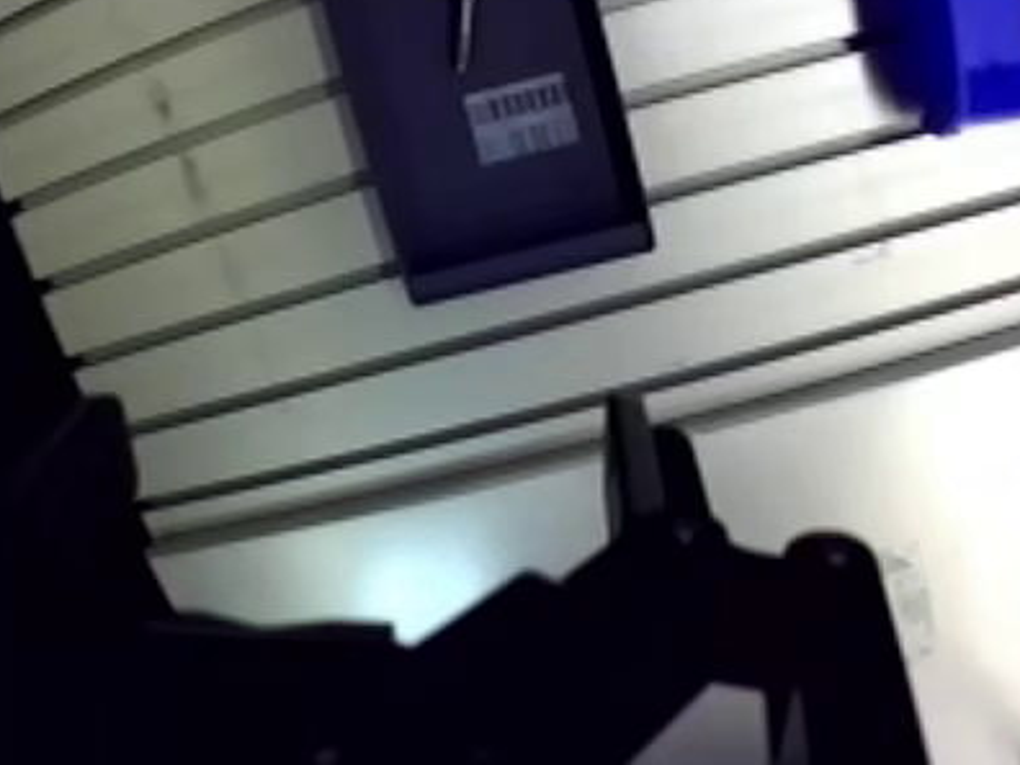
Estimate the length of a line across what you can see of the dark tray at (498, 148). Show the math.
True span ≈ 12.6 cm
Edge pixels: (352, 104), (600, 37)
Apparent span = √((600 - 352)² + (104 - 37)²) = 257 px
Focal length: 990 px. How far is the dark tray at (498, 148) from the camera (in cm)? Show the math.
Depth = focal length · true span / apparent span = 990 · 12.6 / 257 = 48.5 cm
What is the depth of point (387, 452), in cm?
55.9
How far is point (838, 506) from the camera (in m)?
0.534
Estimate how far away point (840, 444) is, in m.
0.526
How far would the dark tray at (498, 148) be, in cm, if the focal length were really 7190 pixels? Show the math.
Depth = focal length · true span / apparent span = 7190 · 12.6 / 257 = 352.5 cm
